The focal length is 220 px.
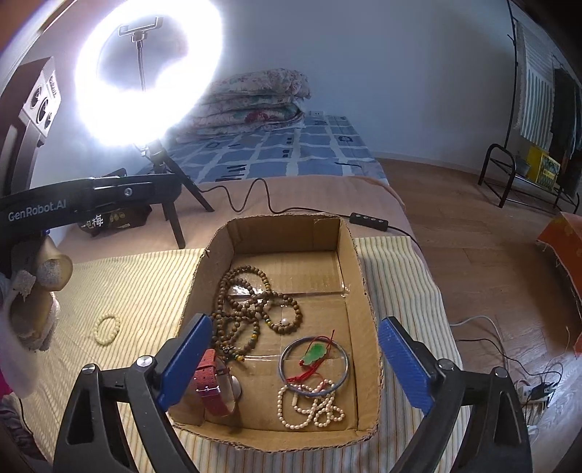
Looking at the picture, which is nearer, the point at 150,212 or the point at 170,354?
the point at 170,354

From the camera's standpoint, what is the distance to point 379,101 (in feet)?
3.982

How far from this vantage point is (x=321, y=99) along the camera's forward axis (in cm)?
125.9

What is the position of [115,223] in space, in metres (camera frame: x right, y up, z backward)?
(-0.428, 0.070, -0.411)

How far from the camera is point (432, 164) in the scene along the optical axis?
1457mm

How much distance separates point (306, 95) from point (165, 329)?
3.510ft

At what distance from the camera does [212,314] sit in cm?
24.8

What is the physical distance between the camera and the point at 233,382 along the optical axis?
0.191 metres

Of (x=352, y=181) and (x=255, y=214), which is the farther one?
(x=352, y=181)

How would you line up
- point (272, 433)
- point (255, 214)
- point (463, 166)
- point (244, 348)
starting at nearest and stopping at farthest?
point (272, 433)
point (244, 348)
point (255, 214)
point (463, 166)

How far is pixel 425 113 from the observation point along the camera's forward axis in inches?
46.90

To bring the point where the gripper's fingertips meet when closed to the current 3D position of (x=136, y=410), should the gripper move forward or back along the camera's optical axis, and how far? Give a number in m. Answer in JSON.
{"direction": "back", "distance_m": 0.087}

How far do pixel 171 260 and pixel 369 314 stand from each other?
321 mm

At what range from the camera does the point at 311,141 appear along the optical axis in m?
0.813

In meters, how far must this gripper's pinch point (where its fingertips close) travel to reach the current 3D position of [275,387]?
0.121

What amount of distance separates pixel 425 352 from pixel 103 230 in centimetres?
68.7

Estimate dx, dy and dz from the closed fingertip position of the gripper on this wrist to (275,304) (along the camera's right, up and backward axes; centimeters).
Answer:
(-2.2, -2.7, -14.1)

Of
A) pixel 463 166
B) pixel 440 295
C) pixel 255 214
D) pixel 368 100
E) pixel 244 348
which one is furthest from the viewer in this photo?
pixel 463 166

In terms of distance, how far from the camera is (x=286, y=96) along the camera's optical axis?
0.852m

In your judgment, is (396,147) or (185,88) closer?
(185,88)

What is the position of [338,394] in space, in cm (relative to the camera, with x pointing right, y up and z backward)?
(4.5, -14.0, -18.5)

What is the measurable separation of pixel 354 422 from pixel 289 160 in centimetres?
67.5

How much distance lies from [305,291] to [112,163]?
959 millimetres

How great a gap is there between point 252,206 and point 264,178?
12.3 centimetres

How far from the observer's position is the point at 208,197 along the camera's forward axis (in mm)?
501

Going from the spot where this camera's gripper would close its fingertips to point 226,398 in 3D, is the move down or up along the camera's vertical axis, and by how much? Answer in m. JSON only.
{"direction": "down", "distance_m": 0.087}

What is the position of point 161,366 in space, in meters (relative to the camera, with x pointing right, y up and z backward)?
(-0.050, -0.043, -0.066)
